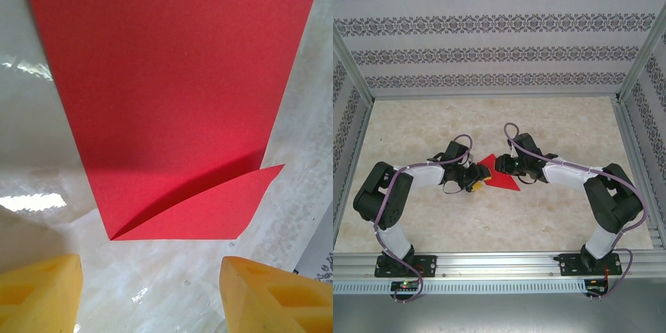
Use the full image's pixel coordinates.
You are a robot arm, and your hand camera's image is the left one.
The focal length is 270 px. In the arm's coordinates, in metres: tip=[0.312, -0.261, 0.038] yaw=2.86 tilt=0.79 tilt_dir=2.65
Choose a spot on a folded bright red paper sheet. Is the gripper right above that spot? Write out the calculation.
Folded bright red paper sheet: at (168, 104)
Spot straight below the gripper: (110, 231)
Error right in the picture ≈ 0.026 m
Error up in the picture ≈ 0.046 m
Picture right, in the arm's axes = (cos(yaw), sin(yaw)) = (cos(2.86), sin(2.86)) = (-0.961, 0.278)
Picture up, in the arm's axes = (-sin(yaw), cos(yaw)) = (-0.278, -0.961)
Move = error right * picture right + error up * picture up = 0.026 * (-0.961, 0.278) + 0.046 * (-0.278, -0.961) = (-0.038, -0.037) m
Goal = tip + move = (0.312, -0.261) + (-0.038, -0.037) = (0.274, -0.298) m
Length of the move = sqrt((-0.038)^2 + (-0.037)^2) = 0.053 m
Lined up (within 0.02 m)? 0.053 >= 0.02, so no
